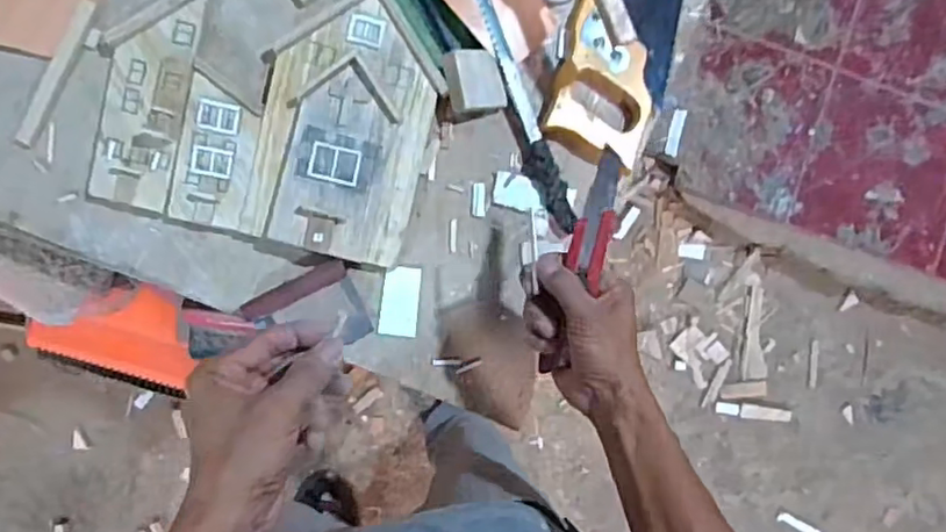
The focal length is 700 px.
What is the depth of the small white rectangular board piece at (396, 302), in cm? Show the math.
Endpoints: (403, 266), (396, 337)
Physical size ≈ 6.7 cm
Size in pixels = sqrt((403 - 396)^2 + (337 - 266)^2) = 71 px
Depth = focal length * physical size / size in pixels = 700 * 6.7 / 71 = 66.1 cm
